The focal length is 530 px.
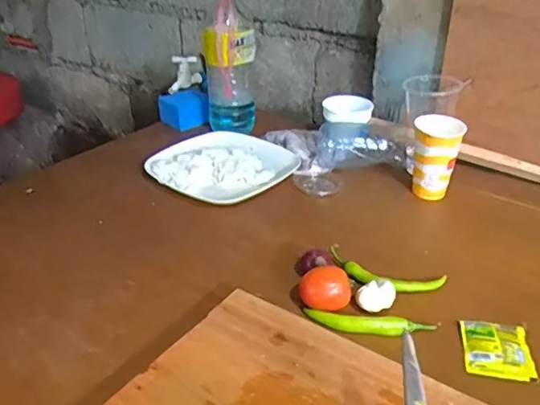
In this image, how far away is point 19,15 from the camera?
74.13 inches

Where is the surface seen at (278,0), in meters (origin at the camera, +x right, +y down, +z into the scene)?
(0.018, -0.442, 1.164)

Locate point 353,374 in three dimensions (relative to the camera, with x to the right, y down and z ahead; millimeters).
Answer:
(80, 163, 506)

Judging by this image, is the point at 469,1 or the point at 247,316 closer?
the point at 247,316

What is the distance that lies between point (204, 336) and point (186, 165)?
1.347 ft

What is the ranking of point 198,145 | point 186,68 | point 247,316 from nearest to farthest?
point 247,316, point 198,145, point 186,68

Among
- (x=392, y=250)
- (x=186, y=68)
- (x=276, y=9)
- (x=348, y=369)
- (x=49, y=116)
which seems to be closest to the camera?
(x=348, y=369)

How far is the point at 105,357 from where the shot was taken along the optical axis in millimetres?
550

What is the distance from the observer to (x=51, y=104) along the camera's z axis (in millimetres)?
2022

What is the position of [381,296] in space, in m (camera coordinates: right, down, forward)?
(0.128, 0.107, 0.610)

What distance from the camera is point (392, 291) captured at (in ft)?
2.02

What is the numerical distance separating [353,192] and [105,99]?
1.19m

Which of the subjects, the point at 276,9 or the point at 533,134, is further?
the point at 276,9

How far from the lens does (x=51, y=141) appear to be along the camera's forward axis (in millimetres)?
2126

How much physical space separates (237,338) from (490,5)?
2.110 ft

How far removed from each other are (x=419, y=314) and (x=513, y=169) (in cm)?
39.8

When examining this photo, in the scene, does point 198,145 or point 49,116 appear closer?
point 198,145

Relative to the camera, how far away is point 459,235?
0.76 meters

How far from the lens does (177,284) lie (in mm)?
645

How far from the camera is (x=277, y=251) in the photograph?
2.364 feet

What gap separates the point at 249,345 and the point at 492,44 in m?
0.62

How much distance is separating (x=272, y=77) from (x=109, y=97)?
0.72 m

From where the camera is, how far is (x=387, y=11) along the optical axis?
0.95 meters
